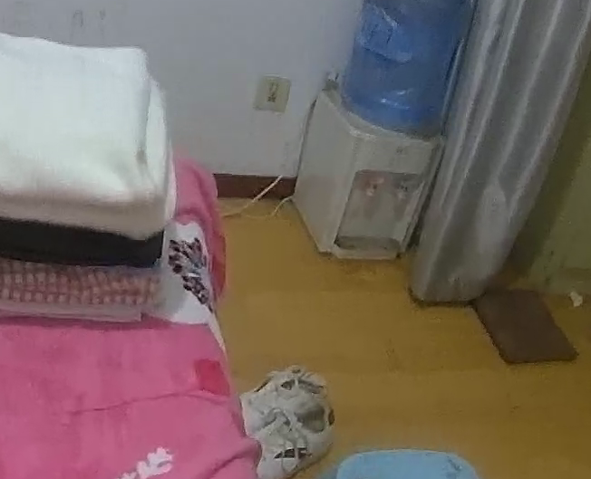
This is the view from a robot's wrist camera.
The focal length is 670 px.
When the spot at (256, 97) and the spot at (222, 432) are compared by distance to the camera, the closer is the spot at (222, 432).
The distance of the spot at (1, 110) from the spot at (92, 267) is about 17.4 cm.
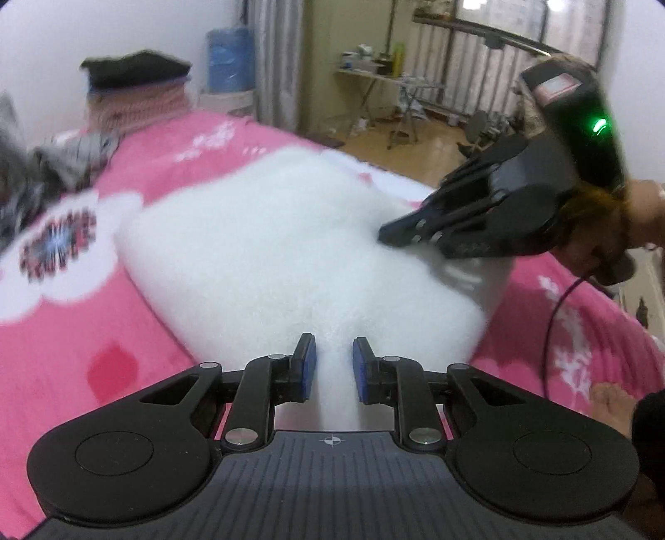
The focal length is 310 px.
When the spot at (187, 26) and the spot at (238, 355) are compared by distance to the camera, the closer is the spot at (238, 355).
The distance of the spot at (243, 393) from the spot at (360, 19) is about 230.1 cm.
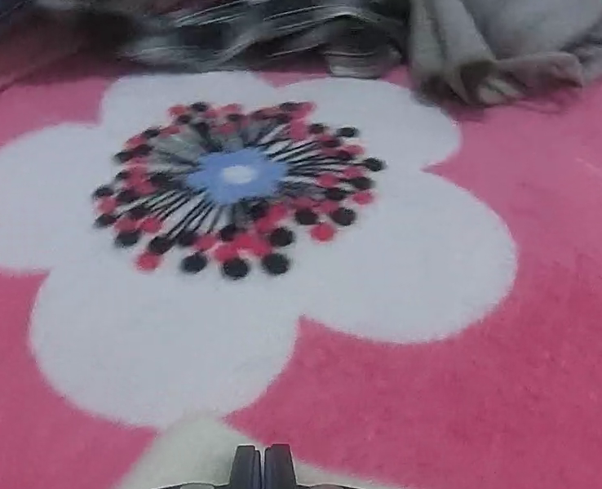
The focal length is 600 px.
When the spot at (422, 108) and the spot at (343, 217) are compared by distance to the camera, the closer is the spot at (343, 217).
The distance of the spot at (305, 75) from the spot at (520, 69) is about 12.5 cm.
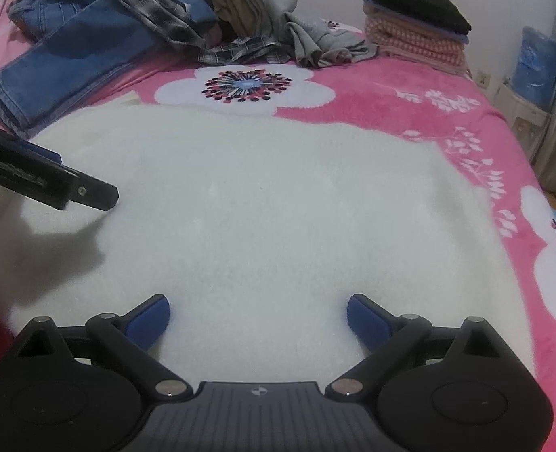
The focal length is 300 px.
When the spot at (389, 261) and the spot at (378, 408) are compared by distance to the camera, the closer is the spot at (378, 408).
The distance of the spot at (387, 139) from the spot at (389, 261) is about 14.6 cm.
